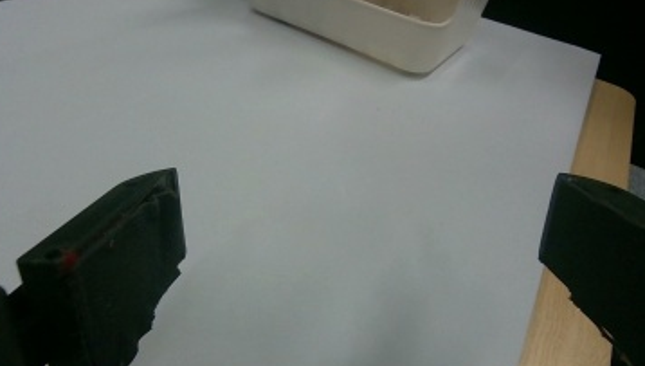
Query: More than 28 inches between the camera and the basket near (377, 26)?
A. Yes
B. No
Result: B.
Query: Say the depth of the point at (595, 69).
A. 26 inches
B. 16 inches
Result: B.
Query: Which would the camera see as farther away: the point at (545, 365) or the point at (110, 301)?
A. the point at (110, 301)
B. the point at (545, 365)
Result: B.
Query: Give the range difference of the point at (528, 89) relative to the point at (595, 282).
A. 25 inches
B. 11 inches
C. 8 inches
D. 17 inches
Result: B.
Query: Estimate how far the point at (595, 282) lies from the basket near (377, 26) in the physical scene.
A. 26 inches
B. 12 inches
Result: B.
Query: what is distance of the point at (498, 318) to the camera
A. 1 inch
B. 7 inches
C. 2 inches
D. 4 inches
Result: B.
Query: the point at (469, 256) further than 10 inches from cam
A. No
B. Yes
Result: A.
